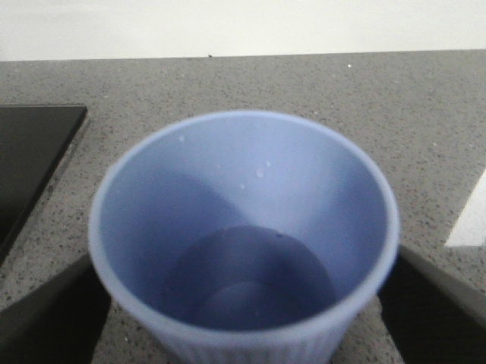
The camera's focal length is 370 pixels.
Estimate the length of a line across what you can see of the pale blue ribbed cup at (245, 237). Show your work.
Actual size ≈ 7.7 cm
Endpoints: (89, 237), (398, 237)
Apparent size = 398 − 89 = 309 px
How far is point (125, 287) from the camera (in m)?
0.088
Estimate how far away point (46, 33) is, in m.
0.399
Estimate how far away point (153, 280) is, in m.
0.127
